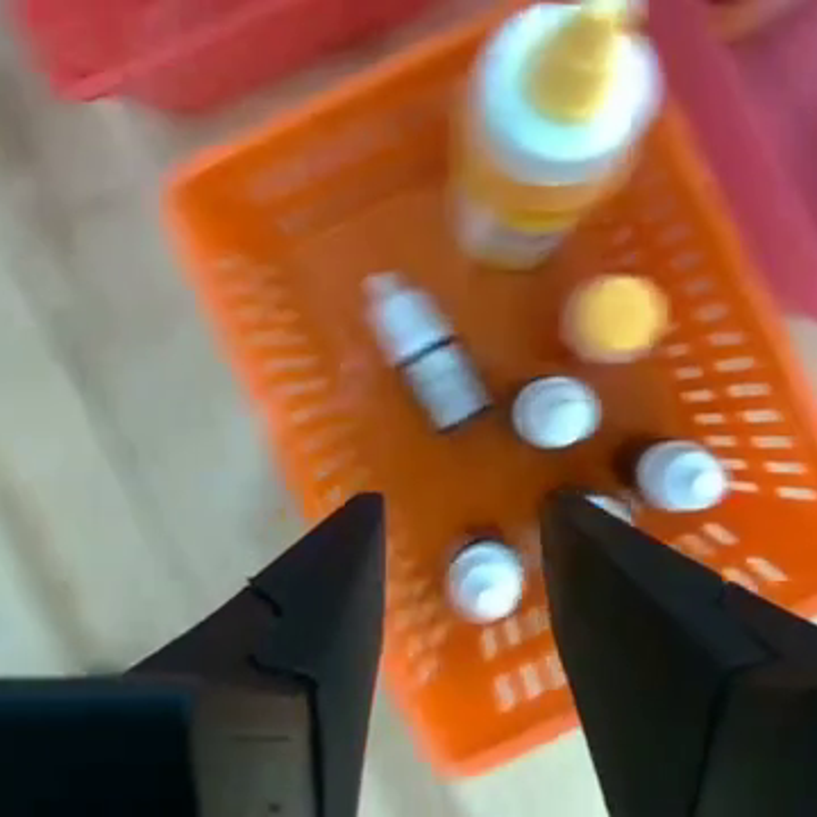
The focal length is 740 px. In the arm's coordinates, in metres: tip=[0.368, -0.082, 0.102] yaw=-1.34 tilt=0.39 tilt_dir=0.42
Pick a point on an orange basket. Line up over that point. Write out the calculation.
Orange basket: pixel (731, 339)
Spot straight below the gripper: (472, 477)
Error right in the picture ≈ 0.062 m
Error up in the picture ≈ 0.036 m
Picture right, in the arm's axes = (cos(yaw), sin(yaw)) = (cos(-1.34), sin(-1.34)) = (0.229, -0.973)
Picture up, in the arm's axes = (-sin(yaw), cos(yaw)) = (0.973, 0.229)
Move = error right × picture right + error up × picture up = 0.062 × (0.229, -0.973) + 0.036 × (0.973, 0.229) = (0.049, -0.052) m
Goal = tip + move = (0.368, -0.082) + (0.049, -0.052) = (0.417, -0.134) m
Distance to move = √(0.049² + (-0.052)²) = 0.071 m
Lined up to begin with (within 0.02 m)? 0.071 ≥ 0.02, so no
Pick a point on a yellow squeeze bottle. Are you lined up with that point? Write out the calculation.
Yellow squeeze bottle: pixel (548, 114)
Spot straight below the gripper: (472, 477)
Error right in the picture ≈ 0.012 m
Error up in the picture ≈ 0.066 m
Picture right, in the arm's axes = (cos(yaw), sin(yaw)) = (cos(-1.34), sin(-1.34)) = (0.229, -0.973)
Picture up, in the arm's axes = (-sin(yaw), cos(yaw)) = (0.973, 0.229)
Move = error right × picture right + error up × picture up = 0.012 × (0.229, -0.973) + 0.066 × (0.973, 0.229) = (0.067, 0.003) m
Goal = tip + move = (0.368, -0.082) + (0.067, 0.003) = (0.435, -0.079) m
Distance to move = √(0.067² + 0.003²) = 0.067 m
Lined up (within 0.02 m)? 0.067 ≥ 0.02, so no
